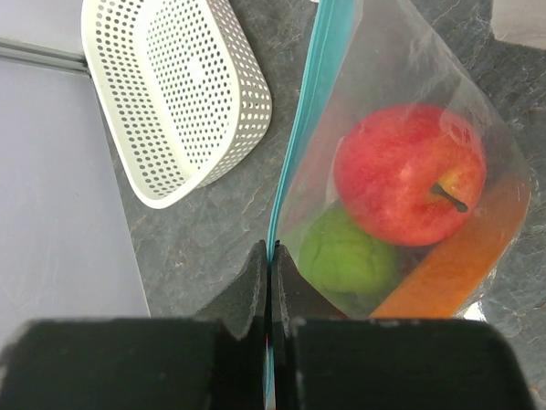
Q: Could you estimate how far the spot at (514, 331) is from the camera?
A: 29.1 cm
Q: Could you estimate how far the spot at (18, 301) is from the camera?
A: 58.6 cm
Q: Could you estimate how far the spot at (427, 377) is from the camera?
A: 3.1 cm
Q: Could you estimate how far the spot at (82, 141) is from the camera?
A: 74.1 cm
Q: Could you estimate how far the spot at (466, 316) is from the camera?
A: 31.1 cm
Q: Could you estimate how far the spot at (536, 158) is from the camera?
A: 27.0 cm
